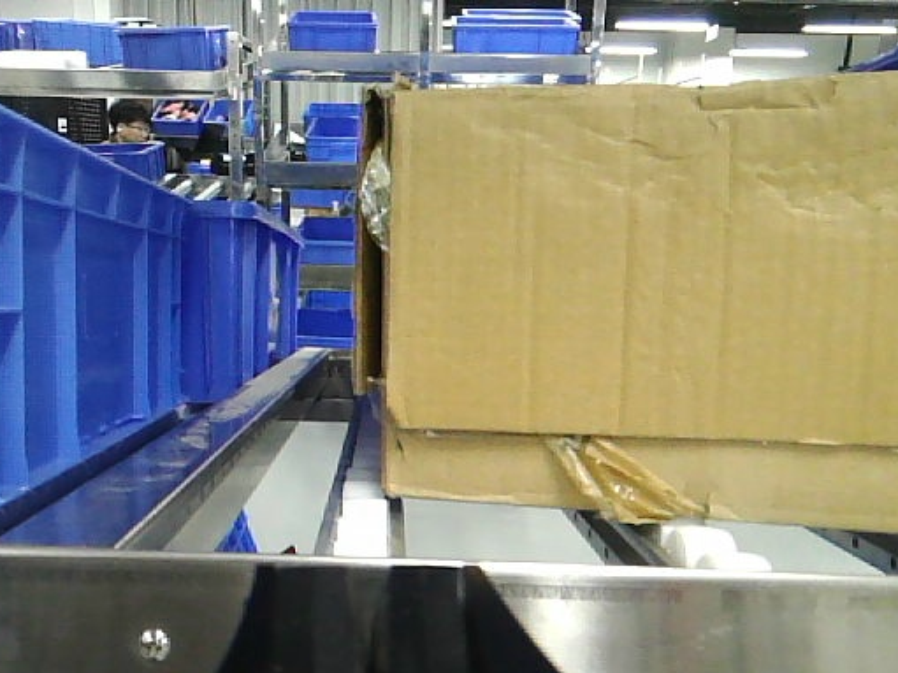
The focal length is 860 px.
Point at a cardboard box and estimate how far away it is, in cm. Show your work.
Position in the image: (673, 280)
Edge pixels: (643, 86), (643, 517)
Size in the image = 517 − 86 = 431 px
True size ≈ 19.0 cm
Distance = focal length × true size ÷ size in the image = 860 × 19.0 ÷ 431 = 37.9 cm
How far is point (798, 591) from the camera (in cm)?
25.2
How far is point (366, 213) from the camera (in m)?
0.407
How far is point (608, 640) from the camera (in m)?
0.257
